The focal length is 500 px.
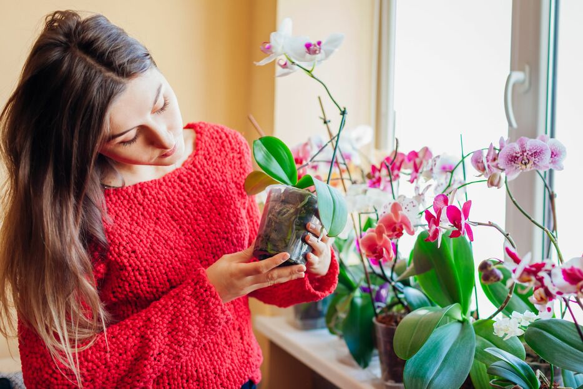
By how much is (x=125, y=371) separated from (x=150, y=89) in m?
0.49

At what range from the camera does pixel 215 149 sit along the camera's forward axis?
40.6 inches

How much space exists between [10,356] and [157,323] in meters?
0.76

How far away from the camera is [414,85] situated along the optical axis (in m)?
1.58

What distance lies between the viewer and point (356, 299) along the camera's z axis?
1.24m

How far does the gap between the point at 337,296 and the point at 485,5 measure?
83cm

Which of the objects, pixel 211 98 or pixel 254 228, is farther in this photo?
pixel 211 98

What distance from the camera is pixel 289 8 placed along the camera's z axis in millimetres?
1569

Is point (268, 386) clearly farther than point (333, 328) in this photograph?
Yes

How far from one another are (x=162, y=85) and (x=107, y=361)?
0.48 meters

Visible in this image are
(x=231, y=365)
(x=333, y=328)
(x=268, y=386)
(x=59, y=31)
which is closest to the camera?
(x=59, y=31)

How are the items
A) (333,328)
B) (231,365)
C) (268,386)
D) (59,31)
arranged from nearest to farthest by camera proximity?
1. (59,31)
2. (231,365)
3. (333,328)
4. (268,386)

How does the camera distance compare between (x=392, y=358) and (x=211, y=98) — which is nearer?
(x=392, y=358)

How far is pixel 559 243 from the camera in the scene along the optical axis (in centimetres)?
106

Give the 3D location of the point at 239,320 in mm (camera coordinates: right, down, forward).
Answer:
(-109, 263, 1051)

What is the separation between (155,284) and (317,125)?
0.90 metres

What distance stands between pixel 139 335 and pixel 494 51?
1.02 metres

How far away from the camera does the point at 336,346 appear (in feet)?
4.50

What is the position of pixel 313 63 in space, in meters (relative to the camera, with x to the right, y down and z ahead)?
(0.04, -0.24, 0.93)

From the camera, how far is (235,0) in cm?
165

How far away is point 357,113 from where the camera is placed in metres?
1.72

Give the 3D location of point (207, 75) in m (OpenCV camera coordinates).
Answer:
(-0.27, -0.38, 1.61)

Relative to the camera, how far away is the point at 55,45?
82cm
